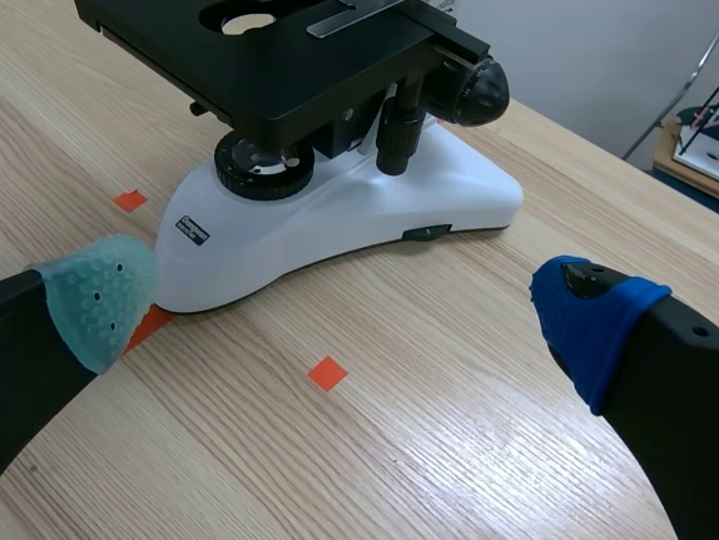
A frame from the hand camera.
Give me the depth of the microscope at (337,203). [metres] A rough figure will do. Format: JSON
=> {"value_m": 0.34}
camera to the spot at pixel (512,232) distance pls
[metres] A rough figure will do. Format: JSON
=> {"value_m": 0.43}
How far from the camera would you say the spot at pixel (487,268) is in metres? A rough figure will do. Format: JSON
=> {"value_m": 0.40}
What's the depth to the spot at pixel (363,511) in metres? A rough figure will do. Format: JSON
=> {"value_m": 0.28}
